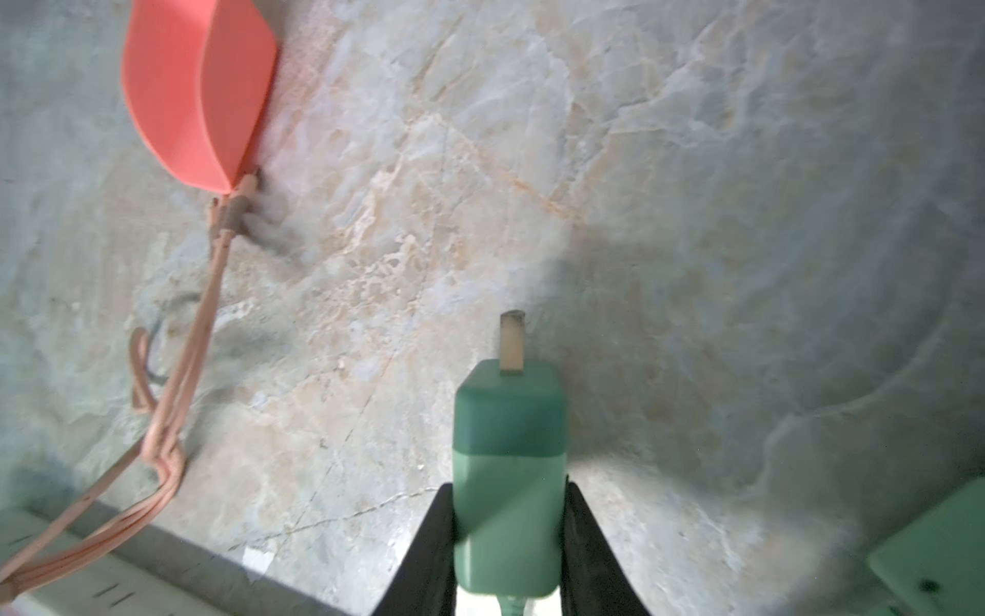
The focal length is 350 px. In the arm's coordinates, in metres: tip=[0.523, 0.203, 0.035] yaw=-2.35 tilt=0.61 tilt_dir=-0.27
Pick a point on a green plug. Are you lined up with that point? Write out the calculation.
Green plug: pixel (509, 459)
Spot straight below the gripper: (502, 500)
Offset right in the picture ≈ 0.009 m
Offset up in the picture ≈ 0.018 m
Picture right, in the arm's axes = (cos(yaw), sin(yaw)) = (cos(-2.35), sin(-2.35)) = (-0.703, -0.711)
Picture up, in the arm's axes = (-sin(yaw), cos(yaw)) = (0.711, -0.703)
Move = offset right * picture right + offset up * picture up = 0.009 * (-0.703, -0.711) + 0.018 * (0.711, -0.703) = (0.006, -0.019) m
New position = tip + move = (0.523, 0.203) + (0.006, -0.019) = (0.529, 0.184) m
Distance to move = sqrt(0.006^2 + (-0.019)^2) = 0.01992 m
Lined up (within 0.02 m)? 0.01992 < 0.02, so yes
